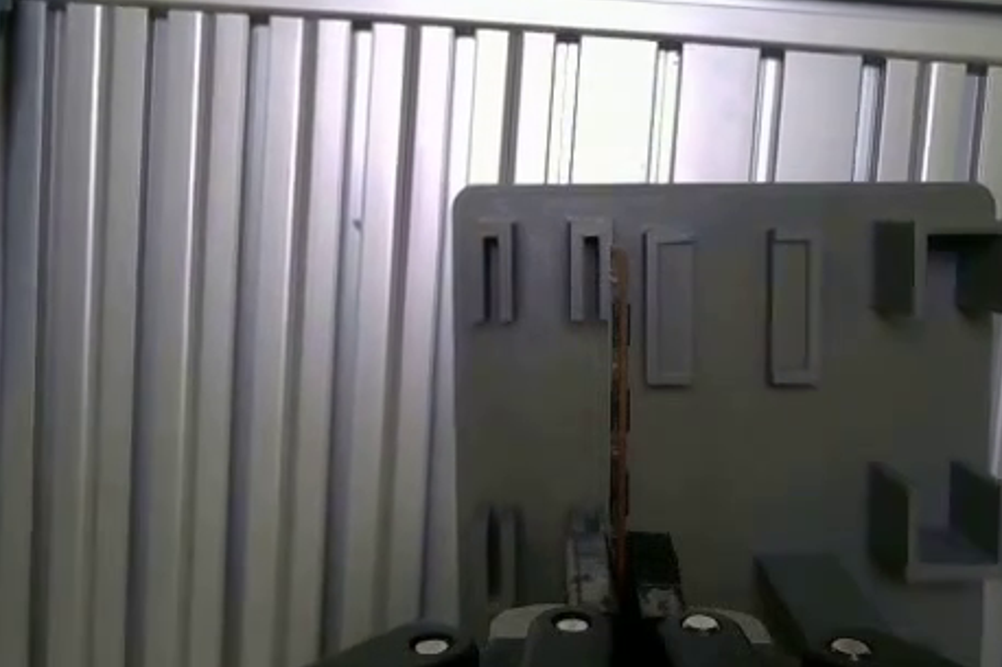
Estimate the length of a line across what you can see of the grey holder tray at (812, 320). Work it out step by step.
Real size ≈ 20.5 cm
Edge pixels: (458, 403), (987, 423)
Size in the image = √((987 - 458)² + (423 - 403)²) = 529 px
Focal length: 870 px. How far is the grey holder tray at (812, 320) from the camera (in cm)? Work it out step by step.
Depth = focal length · real size / size in the image = 870 · 20.5 / 529 = 33.7 cm
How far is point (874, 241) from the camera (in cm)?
32.6
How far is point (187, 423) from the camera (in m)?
0.344
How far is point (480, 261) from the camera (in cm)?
31.7
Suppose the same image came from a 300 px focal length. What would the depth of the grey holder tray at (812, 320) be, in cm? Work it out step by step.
Depth = focal length · real size / size in the image = 300 · 20.5 / 529 = 11.6 cm
